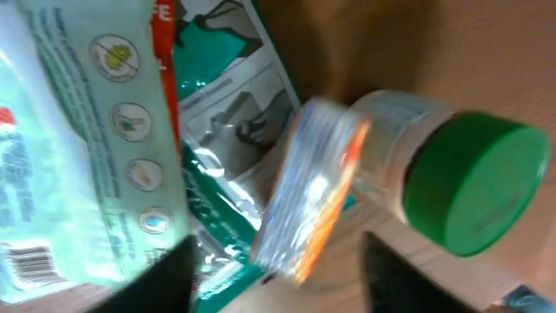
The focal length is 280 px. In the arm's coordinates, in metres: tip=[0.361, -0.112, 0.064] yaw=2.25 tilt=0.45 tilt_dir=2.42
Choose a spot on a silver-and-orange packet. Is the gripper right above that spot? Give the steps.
Silver-and-orange packet: at (309, 191)
Going straight down, the gripper lands at: (225, 185)
Error right in the image ≈ 0.024 m
Error up in the image ≈ 0.011 m, ignoring height (the point only appears below the landing spot because of the viewpoint)
Image right, in the arm's axes = (cos(yaw), sin(yaw)) = (cos(2.25), sin(2.25)) = (-0.628, 0.778)
Image up, in the arm's axes = (-sin(yaw), cos(yaw)) = (-0.778, -0.628)
Move = error right × image right + error up × image up = 0.024 × (-0.628, 0.778) + 0.011 × (-0.778, -0.628) = (-0.024, 0.012) m
New position = tip + move = (0.361, -0.112) + (-0.024, 0.012) = (0.337, -0.100) m
Length of the move = √((-0.024)² + 0.012²) = 0.027 m
Lined up (within 0.02 m)? 0.027 ≥ 0.02, so no
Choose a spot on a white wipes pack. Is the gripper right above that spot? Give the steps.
White wipes pack: at (79, 149)
Going straight down, the gripper lands at: (225, 185)
Error right in the image ≈ -0.054 m
Error up in the image ≈ 0.036 m
Image right, in the arm's axes = (cos(yaw), sin(yaw)) = (cos(2.25), sin(2.25)) = (-0.628, 0.778)
Image up, in the arm's axes = (-sin(yaw), cos(yaw)) = (-0.778, -0.628)
Move = error right × image right + error up × image up = -0.054 × (-0.628, 0.778) + 0.036 × (-0.778, -0.628) = (0.006, -0.065) m
New position = tip + move = (0.361, -0.112) + (0.006, -0.065) = (0.367, -0.177) m
Length of the move = √(0.006² + (-0.065)²) = 0.065 m
Lined up (within 0.02 m)? 0.065 ≥ 0.02, so no
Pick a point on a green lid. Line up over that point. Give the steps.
Green lid: at (469, 182)
Going straight down, the gripper lands at: (225, 185)
Error right in the image ≈ 0.081 m
Error up in the image ≈ 0.017 m
Image right, in the arm's axes = (cos(yaw), sin(yaw)) = (cos(2.25), sin(2.25)) = (-0.628, 0.778)
Image up, in the arm's axes = (-sin(yaw), cos(yaw)) = (-0.778, -0.628)
Move = error right × image right + error up × image up = 0.081 × (-0.628, 0.778) + 0.017 × (-0.778, -0.628) = (-0.064, 0.052) m
New position = tip + move = (0.361, -0.112) + (-0.064, 0.052) = (0.297, -0.060) m
Length of the move = √((-0.064)² + 0.052²) = 0.082 m
Already lined up (within 0.02 m)? 0.082 ≥ 0.02, so no
